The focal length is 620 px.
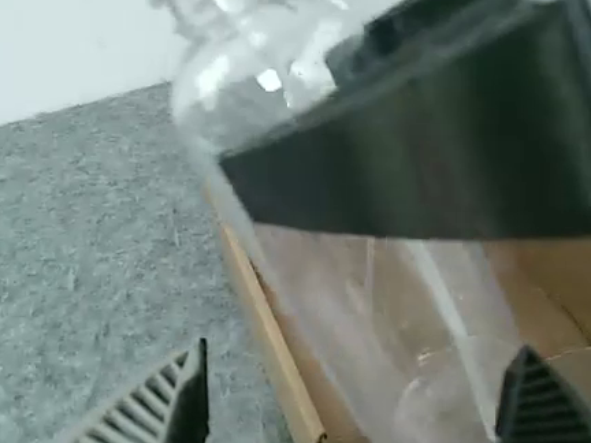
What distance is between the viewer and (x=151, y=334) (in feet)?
0.928

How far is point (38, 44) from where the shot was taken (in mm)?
436

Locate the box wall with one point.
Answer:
(311,430)

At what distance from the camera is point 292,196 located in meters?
0.101

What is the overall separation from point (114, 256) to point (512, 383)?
24.8 cm

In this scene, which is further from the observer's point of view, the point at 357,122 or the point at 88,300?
the point at 88,300

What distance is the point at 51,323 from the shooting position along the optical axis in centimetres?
29.1

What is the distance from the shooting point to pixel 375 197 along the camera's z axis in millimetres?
87

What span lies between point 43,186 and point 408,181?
1.070 feet

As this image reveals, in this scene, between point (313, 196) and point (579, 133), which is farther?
point (313, 196)

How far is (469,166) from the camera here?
74 millimetres

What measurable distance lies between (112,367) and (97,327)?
0.082 feet

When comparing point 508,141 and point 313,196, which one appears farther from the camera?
point 313,196

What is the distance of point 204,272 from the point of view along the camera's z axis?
307 millimetres

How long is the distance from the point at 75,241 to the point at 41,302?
0.135 ft

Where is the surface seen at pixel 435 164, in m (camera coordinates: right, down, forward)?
(0.017, -0.007, 0.078)

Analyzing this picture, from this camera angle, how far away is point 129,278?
0.307m

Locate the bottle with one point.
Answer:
(386,319)

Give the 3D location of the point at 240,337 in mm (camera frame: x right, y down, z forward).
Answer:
(-25, 53, 279)
